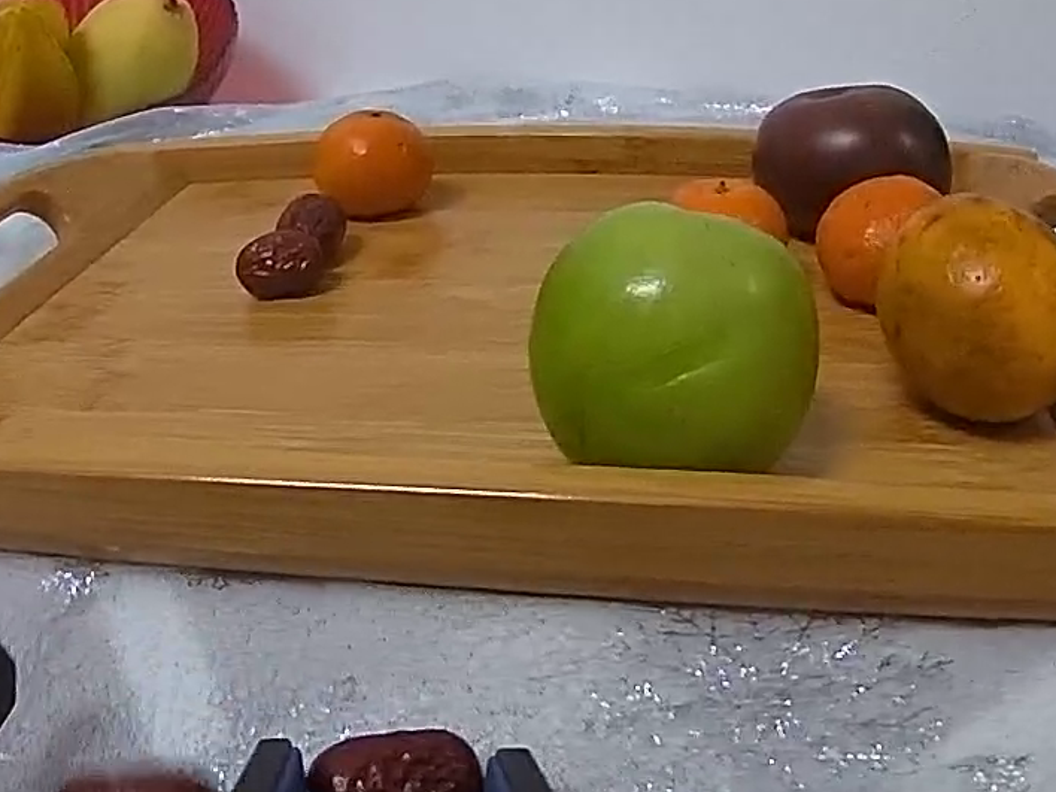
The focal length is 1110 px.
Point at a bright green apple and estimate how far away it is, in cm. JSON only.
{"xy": [670, 352], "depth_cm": 19.4}
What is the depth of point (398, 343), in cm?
29.8
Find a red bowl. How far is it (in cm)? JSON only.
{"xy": [215, 15], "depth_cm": 64.0}
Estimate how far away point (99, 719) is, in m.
0.207
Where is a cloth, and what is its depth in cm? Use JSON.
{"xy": [1052, 776], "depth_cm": 16.2}
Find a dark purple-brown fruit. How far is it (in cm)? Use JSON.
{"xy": [836, 136], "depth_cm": 30.9}
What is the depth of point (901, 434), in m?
0.234
